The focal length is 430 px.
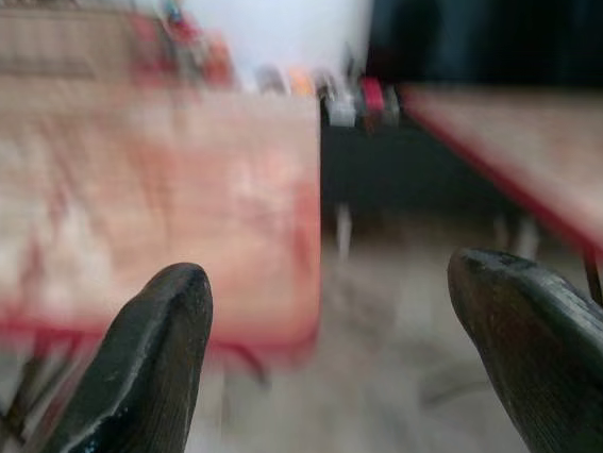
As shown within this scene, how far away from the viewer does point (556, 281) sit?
76mm

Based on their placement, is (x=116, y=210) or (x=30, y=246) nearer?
(x=30, y=246)

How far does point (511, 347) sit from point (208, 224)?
0.23 metres

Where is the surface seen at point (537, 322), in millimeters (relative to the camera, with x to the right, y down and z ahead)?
(38, 16, 72)

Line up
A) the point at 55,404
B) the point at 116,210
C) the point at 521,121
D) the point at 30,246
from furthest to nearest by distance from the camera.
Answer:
the point at 521,121 → the point at 116,210 → the point at 30,246 → the point at 55,404

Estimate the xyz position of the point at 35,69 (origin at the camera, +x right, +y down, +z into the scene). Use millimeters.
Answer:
(-569, -336, 906)

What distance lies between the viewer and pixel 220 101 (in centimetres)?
66.8

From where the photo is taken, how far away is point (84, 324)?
0.20 m

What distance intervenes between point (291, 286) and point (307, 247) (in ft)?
0.15

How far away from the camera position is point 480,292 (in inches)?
3.55

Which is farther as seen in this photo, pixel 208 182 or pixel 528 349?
pixel 208 182

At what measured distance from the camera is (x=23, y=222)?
0.27 metres

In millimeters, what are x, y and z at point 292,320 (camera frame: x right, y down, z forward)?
(-4, 46, 210)

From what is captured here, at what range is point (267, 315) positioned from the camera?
0.21m

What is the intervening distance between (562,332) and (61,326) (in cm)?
20.9

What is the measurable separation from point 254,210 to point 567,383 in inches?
10.12

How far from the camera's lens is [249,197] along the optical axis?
33.1 centimetres

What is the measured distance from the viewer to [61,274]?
0.22 metres

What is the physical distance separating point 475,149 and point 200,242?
15.91 inches

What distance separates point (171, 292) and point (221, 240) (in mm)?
186

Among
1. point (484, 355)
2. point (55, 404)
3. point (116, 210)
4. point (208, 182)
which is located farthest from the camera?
point (208, 182)

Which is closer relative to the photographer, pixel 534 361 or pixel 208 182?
pixel 534 361

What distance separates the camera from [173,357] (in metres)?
0.07
